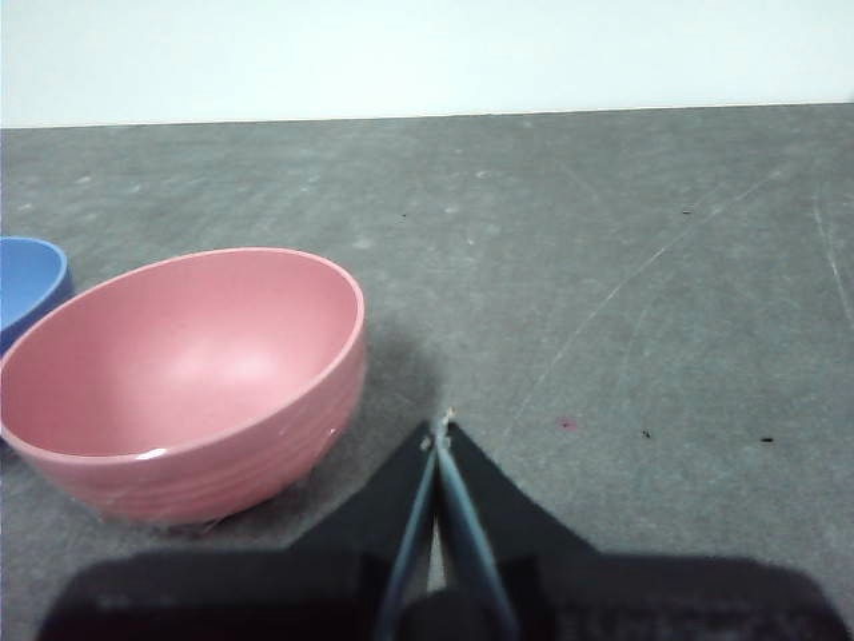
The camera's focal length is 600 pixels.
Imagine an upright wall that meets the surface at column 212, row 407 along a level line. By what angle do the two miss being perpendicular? About 19°
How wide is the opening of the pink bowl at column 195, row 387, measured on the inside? About 6 in
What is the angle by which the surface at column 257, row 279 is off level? About 72°
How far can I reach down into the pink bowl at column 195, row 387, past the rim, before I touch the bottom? About 3 in
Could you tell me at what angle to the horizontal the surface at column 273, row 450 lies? About 82°
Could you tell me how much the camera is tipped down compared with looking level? About 34°
